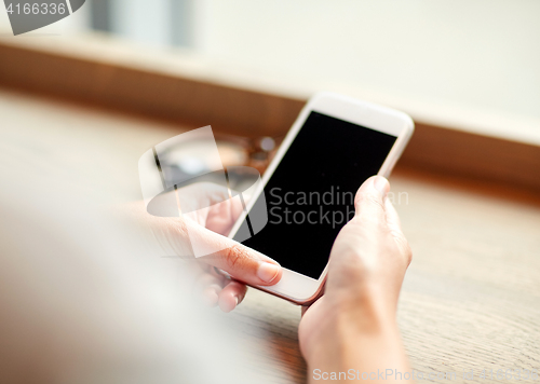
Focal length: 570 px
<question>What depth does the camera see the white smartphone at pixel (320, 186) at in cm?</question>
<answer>35.1cm.</answer>
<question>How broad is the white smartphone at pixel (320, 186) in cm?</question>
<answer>5.7cm.</answer>
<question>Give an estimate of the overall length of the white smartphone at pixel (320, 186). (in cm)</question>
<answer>13.2cm.</answer>
